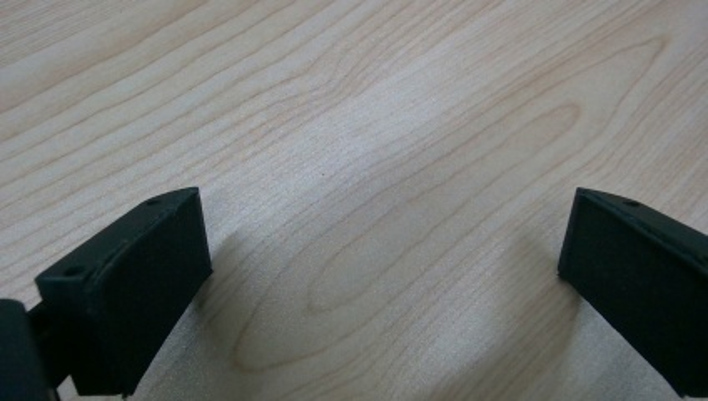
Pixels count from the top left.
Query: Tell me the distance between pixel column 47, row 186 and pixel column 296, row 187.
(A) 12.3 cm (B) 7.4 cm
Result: B
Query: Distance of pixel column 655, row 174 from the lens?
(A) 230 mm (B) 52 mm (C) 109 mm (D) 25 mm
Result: C
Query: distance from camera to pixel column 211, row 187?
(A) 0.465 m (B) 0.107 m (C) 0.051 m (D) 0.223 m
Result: B
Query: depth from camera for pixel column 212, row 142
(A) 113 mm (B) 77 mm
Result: A
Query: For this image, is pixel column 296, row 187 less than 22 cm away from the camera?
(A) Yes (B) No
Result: A
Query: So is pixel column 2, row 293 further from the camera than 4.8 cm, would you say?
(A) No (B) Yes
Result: B
